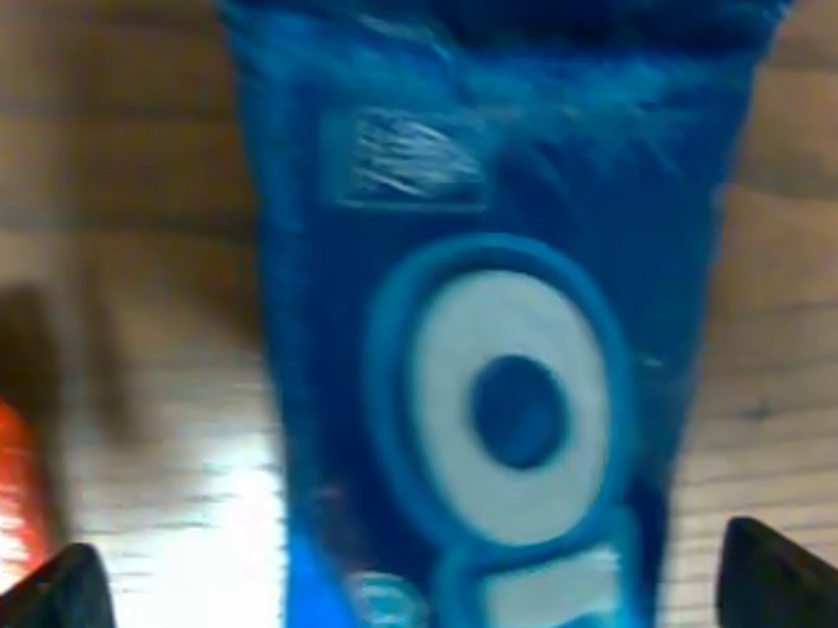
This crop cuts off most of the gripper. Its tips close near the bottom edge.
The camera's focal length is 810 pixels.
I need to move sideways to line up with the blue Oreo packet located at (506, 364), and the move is 0.011 m right.
